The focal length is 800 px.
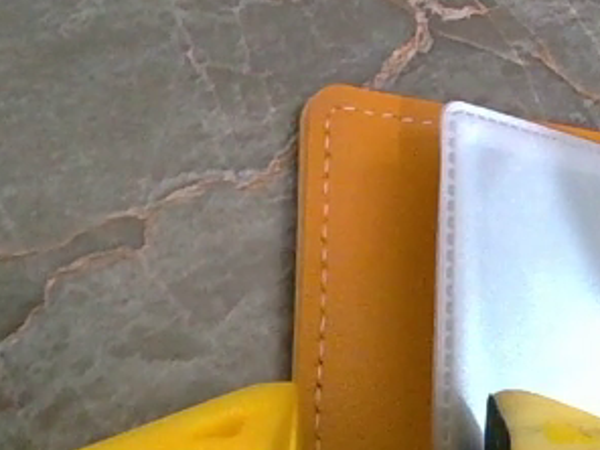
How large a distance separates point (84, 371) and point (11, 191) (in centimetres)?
2.2

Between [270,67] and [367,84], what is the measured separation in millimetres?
15

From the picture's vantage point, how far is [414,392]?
106 millimetres

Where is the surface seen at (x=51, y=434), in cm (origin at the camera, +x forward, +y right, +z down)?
(9.2, -2.7, 2.2)

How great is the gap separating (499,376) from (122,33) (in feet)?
0.22

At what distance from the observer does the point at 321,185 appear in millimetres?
107

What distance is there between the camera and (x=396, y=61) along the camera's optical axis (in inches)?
4.61

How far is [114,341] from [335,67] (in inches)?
1.86

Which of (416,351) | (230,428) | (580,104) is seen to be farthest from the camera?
(580,104)

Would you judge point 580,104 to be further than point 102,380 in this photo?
Yes

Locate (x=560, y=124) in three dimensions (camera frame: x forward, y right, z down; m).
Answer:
(0.127, 0.043, -0.016)

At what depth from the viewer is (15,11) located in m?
0.10

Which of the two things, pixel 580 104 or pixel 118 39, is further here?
pixel 580 104

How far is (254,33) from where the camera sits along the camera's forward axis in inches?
4.30

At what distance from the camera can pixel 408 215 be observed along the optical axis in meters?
0.11

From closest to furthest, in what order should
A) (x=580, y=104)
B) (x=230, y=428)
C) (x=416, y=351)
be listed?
(x=230, y=428) < (x=416, y=351) < (x=580, y=104)

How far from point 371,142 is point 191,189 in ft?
0.08

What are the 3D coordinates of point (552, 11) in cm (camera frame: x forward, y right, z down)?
(13.1, 4.3, -3.7)

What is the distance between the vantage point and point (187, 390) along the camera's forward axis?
0.323 feet

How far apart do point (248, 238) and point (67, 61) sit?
0.102 feet

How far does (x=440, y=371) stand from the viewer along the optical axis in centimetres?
10.4

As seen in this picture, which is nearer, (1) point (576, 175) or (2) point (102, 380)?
(2) point (102, 380)

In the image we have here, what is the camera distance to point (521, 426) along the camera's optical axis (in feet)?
0.26
